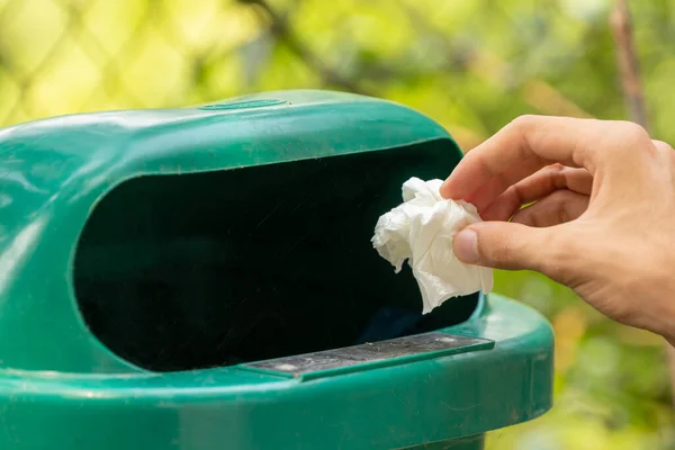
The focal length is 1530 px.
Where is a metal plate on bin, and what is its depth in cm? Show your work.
Pixel: (370, 354)
Edge pixels: (242, 368), (492, 341)
Span in the image = √((492 - 242)² + (368 - 341)²) = 251 px
True span ≈ 16.6 cm
Depth = focal length × true span / span in the image = 1530 × 16.6 / 251 = 101.2 cm
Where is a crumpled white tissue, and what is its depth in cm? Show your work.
Pixel: (430, 243)
Edge pixels: (403, 185), (458, 295)
Span in the image = √((458 - 403)² + (295 - 185)²) = 123 px
True span ≈ 8.4 cm
Depth = focal length × true span / span in the image = 1530 × 8.4 / 123 = 104.5 cm
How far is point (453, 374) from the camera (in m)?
1.015
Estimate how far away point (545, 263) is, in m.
0.974
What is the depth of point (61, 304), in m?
0.981
